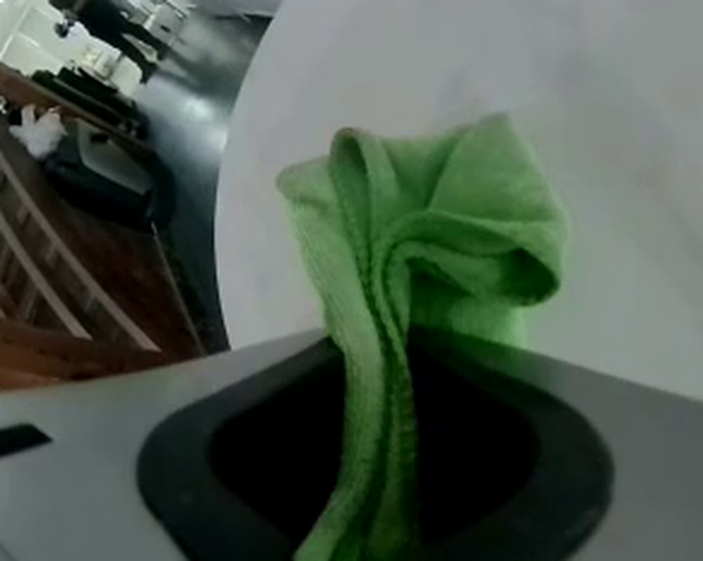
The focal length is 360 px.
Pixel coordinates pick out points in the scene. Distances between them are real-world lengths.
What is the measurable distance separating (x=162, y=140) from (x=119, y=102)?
34.45 inches

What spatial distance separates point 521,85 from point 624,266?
7.5 cm

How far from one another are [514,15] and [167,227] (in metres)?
2.22

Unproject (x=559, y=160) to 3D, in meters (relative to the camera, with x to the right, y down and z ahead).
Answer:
(0.067, -0.035, 0.101)

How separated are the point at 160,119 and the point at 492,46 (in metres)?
3.02

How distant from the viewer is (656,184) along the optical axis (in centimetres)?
8.2

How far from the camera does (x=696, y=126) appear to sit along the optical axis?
0.07 m

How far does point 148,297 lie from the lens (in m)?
1.43

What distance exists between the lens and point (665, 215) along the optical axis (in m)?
0.08

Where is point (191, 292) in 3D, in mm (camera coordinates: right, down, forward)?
(-751, 83, 1723)

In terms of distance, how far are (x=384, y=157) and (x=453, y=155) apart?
0.02m

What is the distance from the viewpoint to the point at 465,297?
0.359ft

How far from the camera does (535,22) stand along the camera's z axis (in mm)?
109

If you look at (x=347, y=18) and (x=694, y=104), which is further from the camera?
(x=347, y=18)

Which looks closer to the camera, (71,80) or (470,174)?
(470,174)

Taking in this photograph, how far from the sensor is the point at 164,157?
7.438ft

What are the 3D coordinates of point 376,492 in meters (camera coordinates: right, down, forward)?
(0.006, 0.061, 0.104)

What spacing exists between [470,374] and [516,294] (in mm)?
38

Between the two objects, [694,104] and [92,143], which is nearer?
[694,104]

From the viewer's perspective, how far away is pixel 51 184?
56.94 inches

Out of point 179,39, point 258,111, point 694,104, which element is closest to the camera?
point 694,104

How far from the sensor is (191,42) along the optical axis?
253.0 cm

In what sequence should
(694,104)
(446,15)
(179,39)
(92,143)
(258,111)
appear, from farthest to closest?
(179,39), (92,143), (258,111), (446,15), (694,104)
